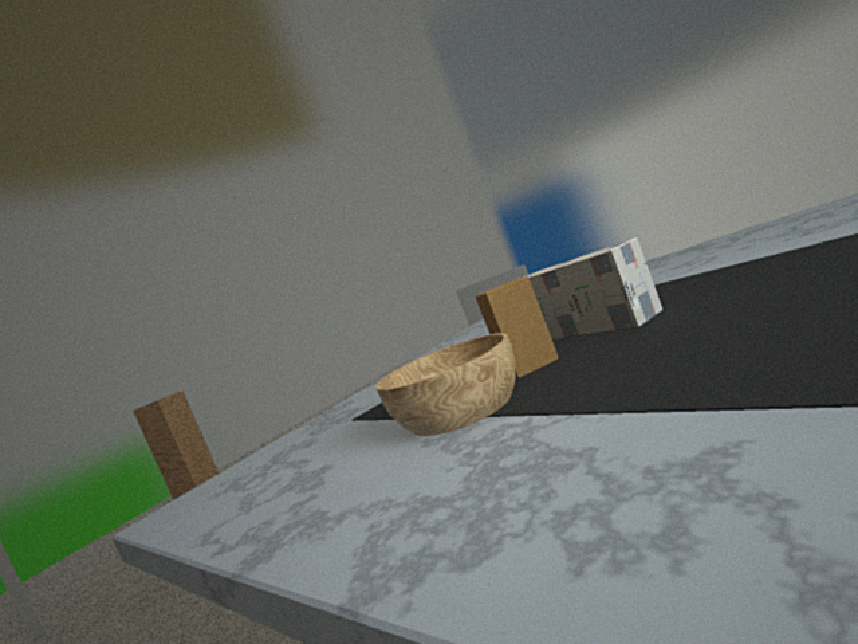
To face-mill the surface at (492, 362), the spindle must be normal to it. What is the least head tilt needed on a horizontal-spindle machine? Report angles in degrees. ~3 deg.
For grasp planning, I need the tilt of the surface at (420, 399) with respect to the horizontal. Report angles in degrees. ~85 deg.
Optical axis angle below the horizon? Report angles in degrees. ~4 deg.
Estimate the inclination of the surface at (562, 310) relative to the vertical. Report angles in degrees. ~0 deg.
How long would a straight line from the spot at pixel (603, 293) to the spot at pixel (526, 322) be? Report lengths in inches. ~3.5in.
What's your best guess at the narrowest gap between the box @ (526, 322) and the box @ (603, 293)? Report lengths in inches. ~2.3in.
